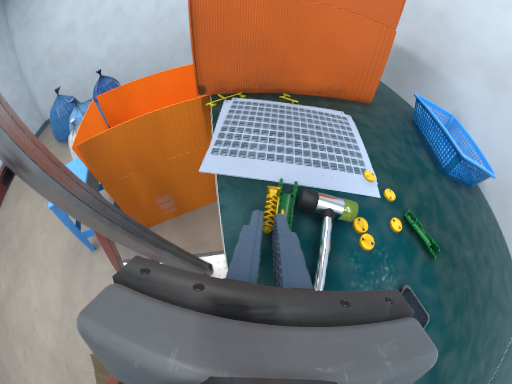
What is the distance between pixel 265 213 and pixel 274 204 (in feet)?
0.067

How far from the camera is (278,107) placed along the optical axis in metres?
0.420

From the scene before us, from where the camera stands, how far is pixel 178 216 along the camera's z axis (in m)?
1.071

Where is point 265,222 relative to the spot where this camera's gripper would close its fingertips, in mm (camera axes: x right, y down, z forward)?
(-3, 0, 2)

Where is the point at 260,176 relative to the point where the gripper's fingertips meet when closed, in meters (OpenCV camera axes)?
(-0.006, -0.056, 0.088)

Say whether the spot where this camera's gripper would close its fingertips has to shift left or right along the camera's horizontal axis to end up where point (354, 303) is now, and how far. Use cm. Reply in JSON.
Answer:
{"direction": "right", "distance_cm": 2.7}

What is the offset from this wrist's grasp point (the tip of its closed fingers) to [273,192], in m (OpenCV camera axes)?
(0.008, -0.032, 0.029)

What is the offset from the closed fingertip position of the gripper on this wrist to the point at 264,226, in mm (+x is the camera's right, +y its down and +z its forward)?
(-4, 5, 2)

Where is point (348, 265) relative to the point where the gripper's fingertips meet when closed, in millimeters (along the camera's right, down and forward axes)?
(105, 61, 10)

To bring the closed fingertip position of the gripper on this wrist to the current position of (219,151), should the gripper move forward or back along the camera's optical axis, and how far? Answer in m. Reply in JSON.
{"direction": "forward", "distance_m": 0.116}

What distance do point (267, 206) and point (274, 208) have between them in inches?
0.42

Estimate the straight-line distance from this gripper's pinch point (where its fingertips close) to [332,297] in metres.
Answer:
0.140

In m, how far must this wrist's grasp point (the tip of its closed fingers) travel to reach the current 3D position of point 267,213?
0.014

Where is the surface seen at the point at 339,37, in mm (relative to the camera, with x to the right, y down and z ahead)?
(204, -378, 336)

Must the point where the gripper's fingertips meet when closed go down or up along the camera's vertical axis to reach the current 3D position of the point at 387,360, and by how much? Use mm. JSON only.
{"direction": "down", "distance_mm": 19}

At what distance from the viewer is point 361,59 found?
1.248 feet

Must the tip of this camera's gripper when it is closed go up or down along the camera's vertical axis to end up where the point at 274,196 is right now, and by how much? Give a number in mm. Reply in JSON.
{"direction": "up", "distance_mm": 27}

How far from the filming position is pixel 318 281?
18.7 cm

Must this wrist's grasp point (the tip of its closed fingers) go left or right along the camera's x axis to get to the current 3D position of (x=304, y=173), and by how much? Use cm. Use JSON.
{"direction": "right", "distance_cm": 6.5}

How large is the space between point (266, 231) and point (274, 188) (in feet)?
0.183
